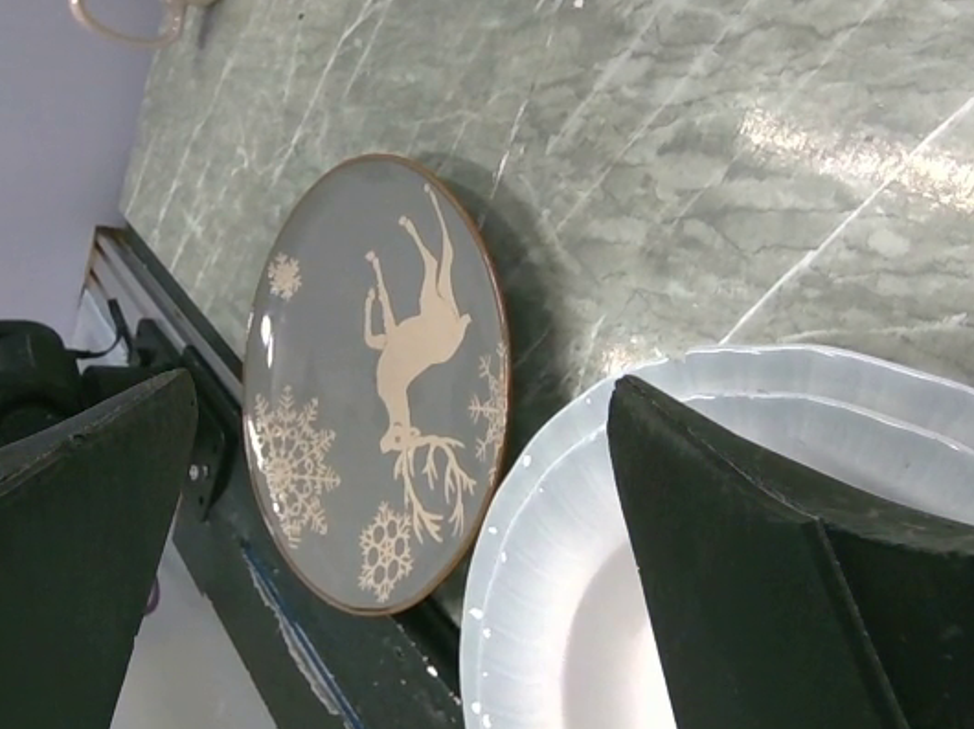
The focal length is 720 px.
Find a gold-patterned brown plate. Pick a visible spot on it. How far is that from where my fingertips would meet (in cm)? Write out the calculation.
Where the fingertips would meet: pixel (396, 390), depth ≈ 14.9 cm
Gold-patterned brown plate: pixel (377, 358), depth ≈ 35.3 cm
Forward = object depth − fingertip depth = 35.3 − 14.9 = 20.4 cm
Right of the fingertips ≈ -1.7 cm
Down from the fingertips ≈ 1.0 cm
Total distance = √(forward² + right² + down²) = √(20.4² + (-1.7)² + 1.0²) = 20.5 cm
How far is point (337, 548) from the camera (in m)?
0.354
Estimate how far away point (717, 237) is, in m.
0.232
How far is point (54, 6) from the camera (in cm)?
64.7
